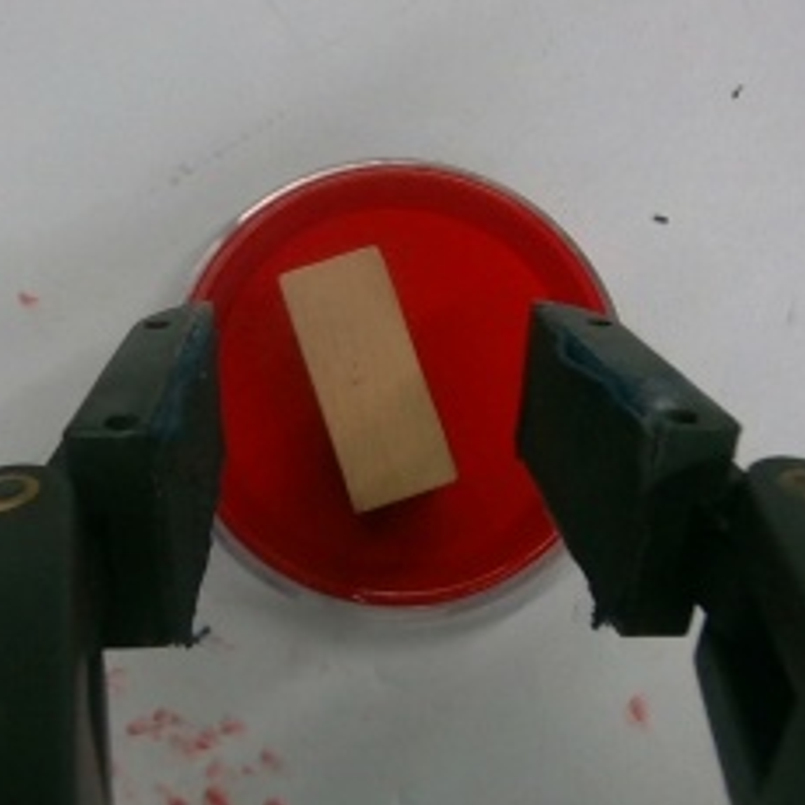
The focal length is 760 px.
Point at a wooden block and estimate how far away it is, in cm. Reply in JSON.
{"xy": [341, 295], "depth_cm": 10.8}
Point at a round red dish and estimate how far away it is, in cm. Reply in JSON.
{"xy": [477, 257], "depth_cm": 13.4}
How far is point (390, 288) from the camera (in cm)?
10.7
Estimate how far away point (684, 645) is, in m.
0.136
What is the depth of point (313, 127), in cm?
15.1
